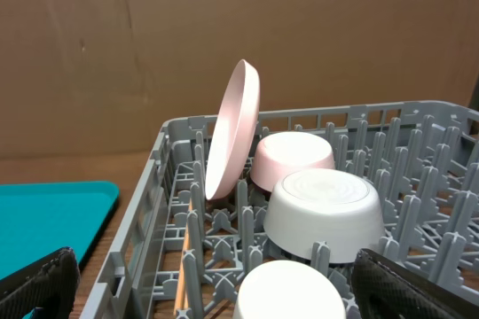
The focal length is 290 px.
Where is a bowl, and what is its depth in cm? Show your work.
Pixel: (324, 207)
Endpoints: (269, 202), (383, 228)
Apparent size = sqrt((383 - 269)^2 + (228 - 202)^2) = 117 px
True size: about 10.4 cm
Distance = focal length * true size / apparent size = 290 * 10.4 / 117 = 25.8 cm
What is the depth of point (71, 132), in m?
0.625
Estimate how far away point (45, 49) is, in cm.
54.8
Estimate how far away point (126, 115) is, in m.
0.606
